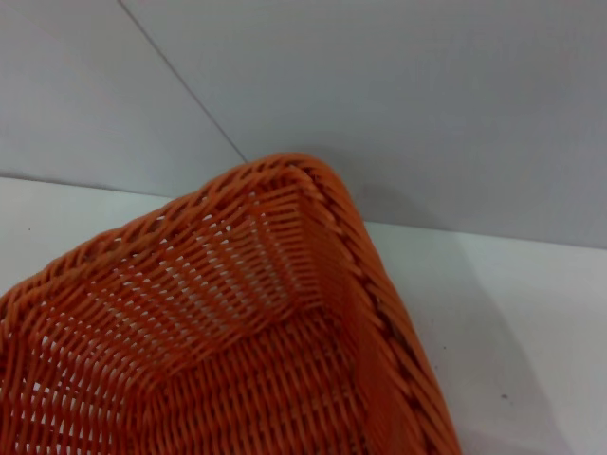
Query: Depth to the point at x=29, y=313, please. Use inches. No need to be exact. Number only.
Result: 12
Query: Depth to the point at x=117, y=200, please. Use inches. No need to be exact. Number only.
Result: 18
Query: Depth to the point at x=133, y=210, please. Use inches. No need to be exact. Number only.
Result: 18
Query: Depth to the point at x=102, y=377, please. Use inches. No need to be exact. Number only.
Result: 13
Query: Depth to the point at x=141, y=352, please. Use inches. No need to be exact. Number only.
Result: 13
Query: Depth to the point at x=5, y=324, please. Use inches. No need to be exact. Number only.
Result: 11
